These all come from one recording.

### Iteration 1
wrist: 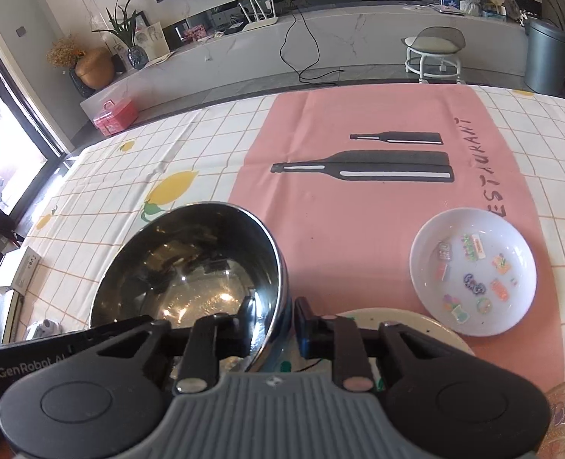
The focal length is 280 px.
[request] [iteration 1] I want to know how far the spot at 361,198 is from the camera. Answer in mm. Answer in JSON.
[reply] {"result_mm": 234}
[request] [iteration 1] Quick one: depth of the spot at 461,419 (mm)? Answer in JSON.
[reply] {"result_mm": 39}

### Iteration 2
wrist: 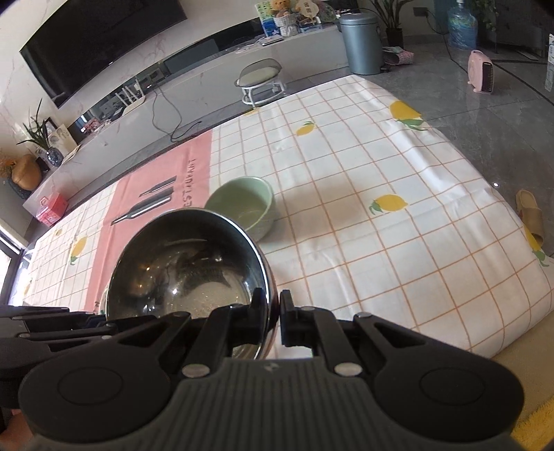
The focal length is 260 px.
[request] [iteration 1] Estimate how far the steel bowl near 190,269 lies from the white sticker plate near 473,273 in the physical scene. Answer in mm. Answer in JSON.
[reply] {"result_mm": 193}
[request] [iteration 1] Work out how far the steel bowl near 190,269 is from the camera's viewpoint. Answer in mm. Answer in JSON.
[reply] {"result_mm": 172}
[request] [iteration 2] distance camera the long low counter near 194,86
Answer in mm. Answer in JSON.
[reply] {"result_mm": 1447}
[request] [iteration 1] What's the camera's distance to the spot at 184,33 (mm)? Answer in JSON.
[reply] {"result_mm": 1521}
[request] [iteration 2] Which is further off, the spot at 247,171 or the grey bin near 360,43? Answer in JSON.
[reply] {"result": "grey bin near 360,43"}
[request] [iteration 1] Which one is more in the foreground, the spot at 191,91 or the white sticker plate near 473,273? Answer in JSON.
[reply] {"result": "white sticker plate near 473,273"}
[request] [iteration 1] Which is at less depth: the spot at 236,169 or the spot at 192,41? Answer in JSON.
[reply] {"result": "spot at 236,169"}
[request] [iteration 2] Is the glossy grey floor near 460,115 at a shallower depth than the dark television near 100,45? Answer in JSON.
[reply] {"result": true}
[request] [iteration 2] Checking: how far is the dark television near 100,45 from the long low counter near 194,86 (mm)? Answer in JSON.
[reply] {"result_mm": 811}
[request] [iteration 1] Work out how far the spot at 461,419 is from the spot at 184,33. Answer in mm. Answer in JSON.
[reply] {"result_mm": 2148}
